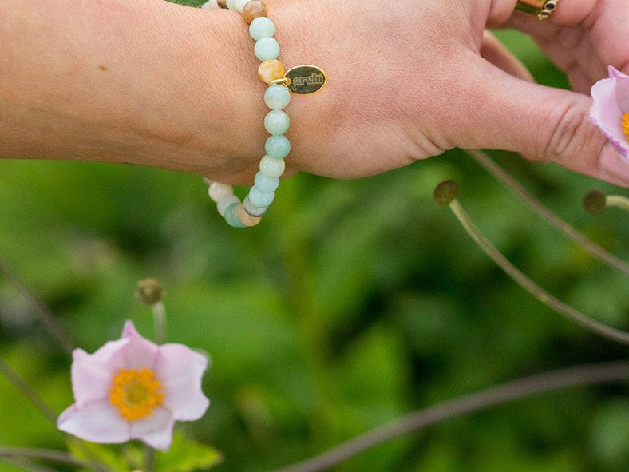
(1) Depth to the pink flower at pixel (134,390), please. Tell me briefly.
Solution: I'd say 15 inches.
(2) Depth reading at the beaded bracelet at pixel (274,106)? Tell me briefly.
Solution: I'd say 15 inches.
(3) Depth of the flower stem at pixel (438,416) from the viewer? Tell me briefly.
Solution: It's about 17 inches away.
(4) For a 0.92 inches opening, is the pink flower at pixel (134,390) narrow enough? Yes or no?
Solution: No
